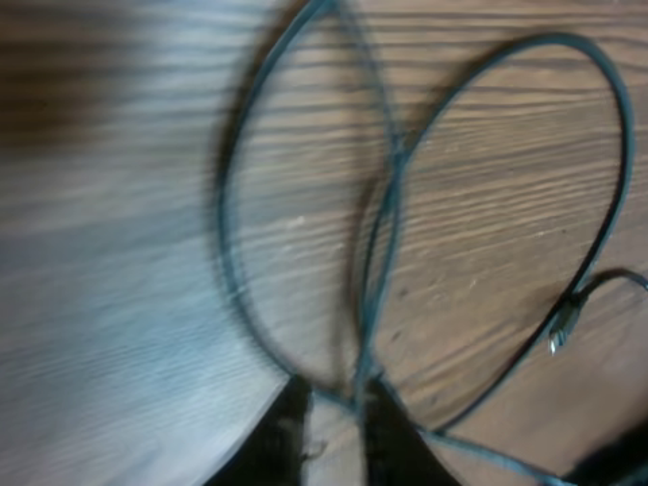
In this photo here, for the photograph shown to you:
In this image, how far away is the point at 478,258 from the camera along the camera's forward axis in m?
0.193

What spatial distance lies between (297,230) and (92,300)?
0.064 m

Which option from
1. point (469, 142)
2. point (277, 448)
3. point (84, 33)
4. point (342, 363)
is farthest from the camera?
point (342, 363)

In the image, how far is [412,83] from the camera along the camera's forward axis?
14.1 cm

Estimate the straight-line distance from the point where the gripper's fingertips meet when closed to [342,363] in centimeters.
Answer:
8.9

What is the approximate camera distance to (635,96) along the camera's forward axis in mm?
193

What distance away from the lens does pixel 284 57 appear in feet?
0.395

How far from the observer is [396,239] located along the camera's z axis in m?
0.167

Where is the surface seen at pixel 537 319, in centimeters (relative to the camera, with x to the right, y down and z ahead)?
(11.9, 4.2, 23.8)

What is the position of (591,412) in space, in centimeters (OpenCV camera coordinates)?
(21.0, 13.3, 33.3)

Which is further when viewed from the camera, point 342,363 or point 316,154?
point 342,363

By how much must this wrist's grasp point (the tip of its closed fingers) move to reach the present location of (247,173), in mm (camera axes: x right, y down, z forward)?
(-25, -54, 35)

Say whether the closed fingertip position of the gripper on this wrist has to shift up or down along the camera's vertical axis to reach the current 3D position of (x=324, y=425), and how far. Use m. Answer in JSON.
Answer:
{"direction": "down", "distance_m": 0.048}

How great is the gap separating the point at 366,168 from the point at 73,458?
13.6 cm

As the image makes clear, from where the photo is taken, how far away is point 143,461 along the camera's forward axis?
6.24 inches

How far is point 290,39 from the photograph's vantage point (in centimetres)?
11.9

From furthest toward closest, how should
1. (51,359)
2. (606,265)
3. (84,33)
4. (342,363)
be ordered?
(606,265)
(342,363)
(51,359)
(84,33)

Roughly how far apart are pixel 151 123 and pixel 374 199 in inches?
2.98

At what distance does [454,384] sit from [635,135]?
0.153 m

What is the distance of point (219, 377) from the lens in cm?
15.8

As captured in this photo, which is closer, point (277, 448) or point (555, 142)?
point (277, 448)

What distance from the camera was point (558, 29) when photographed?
157 mm

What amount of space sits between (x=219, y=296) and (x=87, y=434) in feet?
0.203

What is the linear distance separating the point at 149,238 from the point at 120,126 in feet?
0.103

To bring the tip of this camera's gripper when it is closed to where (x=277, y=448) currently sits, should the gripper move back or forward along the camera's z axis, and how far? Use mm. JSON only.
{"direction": "back", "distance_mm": 32}

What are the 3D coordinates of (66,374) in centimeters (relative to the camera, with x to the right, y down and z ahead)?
(-7.6, 3.9, 13.2)

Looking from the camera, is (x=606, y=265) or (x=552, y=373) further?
(x=552, y=373)
